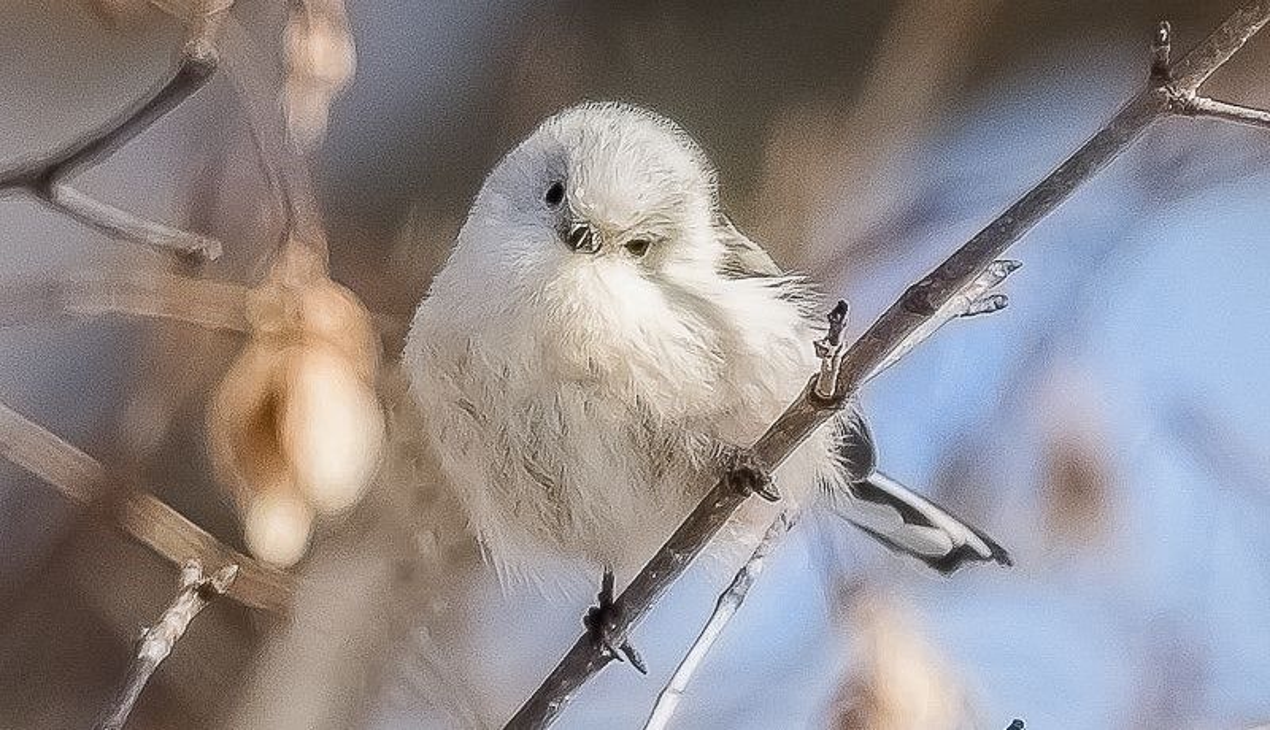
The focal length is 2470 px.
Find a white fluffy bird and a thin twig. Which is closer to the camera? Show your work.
White fluffy bird: at (629, 356), depth: about 34.8 cm
Thin twig: at (130, 224), depth: about 28.7 cm
Compare the depths: 28.7 < 34.8
Answer: thin twig
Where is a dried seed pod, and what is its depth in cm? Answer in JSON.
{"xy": [297, 413], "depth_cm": 32.1}
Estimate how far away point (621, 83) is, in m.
0.45
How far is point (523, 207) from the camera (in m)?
0.36
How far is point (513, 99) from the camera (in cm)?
45.7
